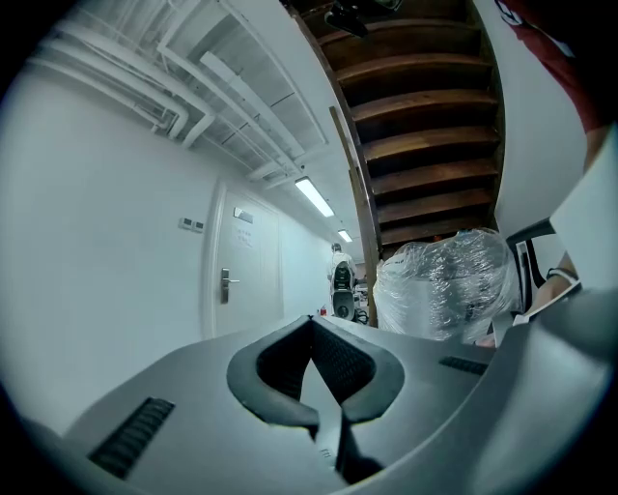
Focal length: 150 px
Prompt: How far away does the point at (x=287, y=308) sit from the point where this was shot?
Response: roughly 2.314 m

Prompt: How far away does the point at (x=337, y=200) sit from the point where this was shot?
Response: roughly 3.255 m

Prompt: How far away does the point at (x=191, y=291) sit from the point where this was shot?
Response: roughly 1.102 m

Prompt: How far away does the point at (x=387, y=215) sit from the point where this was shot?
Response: roughly 1.322 m

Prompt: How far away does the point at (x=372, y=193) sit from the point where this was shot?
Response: roughly 1.186 m

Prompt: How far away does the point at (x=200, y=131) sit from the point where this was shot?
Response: roughly 0.992 m

